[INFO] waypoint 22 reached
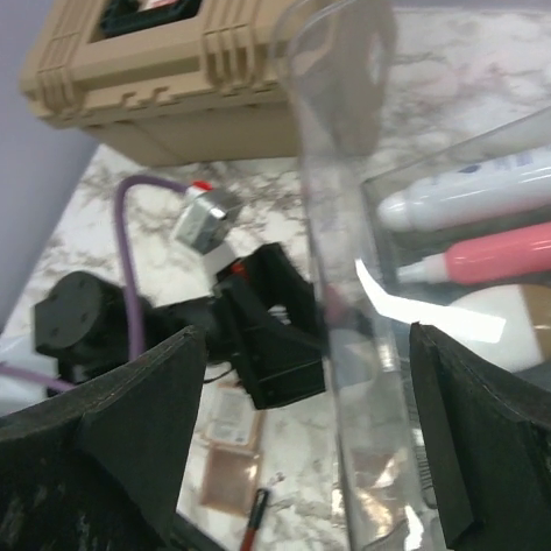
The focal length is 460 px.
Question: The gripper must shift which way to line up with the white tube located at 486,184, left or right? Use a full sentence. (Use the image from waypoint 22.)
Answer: To line up with the white tube located at 486,184, the gripper must shift right.

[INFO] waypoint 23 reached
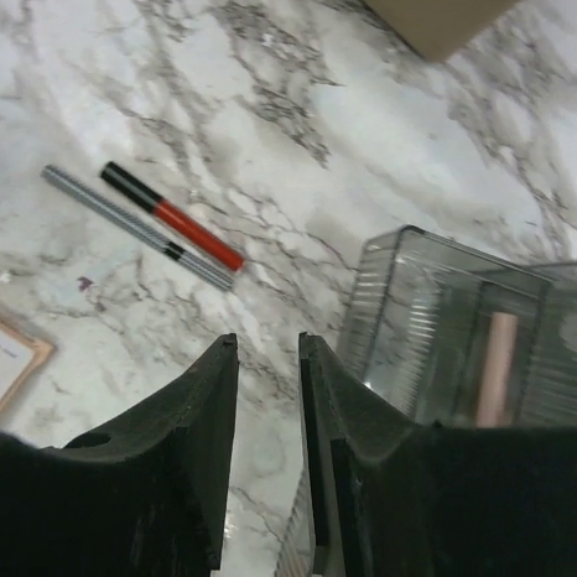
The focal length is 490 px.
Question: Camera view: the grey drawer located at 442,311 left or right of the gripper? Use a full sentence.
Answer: The lateral correction needed for the grey drawer located at 442,311 is to the right.

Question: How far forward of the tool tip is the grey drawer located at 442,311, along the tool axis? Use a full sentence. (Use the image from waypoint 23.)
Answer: The approach depth from the fingertips to the grey drawer located at 442,311 is about 0.122 meters.

